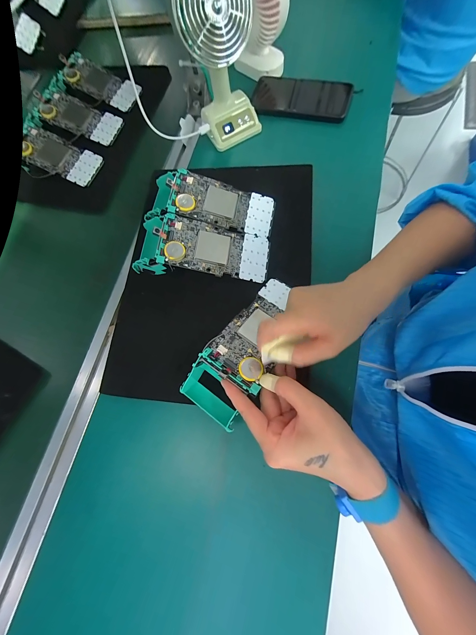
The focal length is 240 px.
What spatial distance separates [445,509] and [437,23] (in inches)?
39.45

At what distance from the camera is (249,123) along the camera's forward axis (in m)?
0.40

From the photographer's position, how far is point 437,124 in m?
1.00

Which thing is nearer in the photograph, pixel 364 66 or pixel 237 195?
pixel 237 195

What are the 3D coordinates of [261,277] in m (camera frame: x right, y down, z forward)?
(0.030, -0.051, 0.309)

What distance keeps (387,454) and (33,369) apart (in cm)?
48.8

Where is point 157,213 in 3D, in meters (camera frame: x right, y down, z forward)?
(-0.105, -0.135, 0.318)

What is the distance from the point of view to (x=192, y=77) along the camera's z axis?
41.4cm

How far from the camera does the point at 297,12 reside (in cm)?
57.7

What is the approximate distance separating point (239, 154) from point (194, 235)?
0.21 meters

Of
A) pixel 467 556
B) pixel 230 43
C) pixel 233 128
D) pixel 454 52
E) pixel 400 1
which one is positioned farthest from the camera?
pixel 454 52

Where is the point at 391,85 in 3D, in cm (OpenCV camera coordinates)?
(44.8, -67.9, 71.0)

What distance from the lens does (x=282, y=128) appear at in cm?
40.5

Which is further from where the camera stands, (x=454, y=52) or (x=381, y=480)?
(x=454, y=52)

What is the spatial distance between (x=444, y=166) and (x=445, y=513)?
1.86 meters

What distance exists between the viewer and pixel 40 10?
552 mm

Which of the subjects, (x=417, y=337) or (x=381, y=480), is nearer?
(x=381, y=480)

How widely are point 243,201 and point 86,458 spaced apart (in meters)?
0.70

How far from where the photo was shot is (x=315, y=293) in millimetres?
246

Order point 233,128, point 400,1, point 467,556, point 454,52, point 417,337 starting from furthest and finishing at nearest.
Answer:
point 454,52 → point 400,1 → point 233,128 → point 417,337 → point 467,556

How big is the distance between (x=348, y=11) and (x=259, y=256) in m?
0.70

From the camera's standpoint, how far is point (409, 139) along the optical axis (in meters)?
1.09

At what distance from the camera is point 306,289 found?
249 millimetres
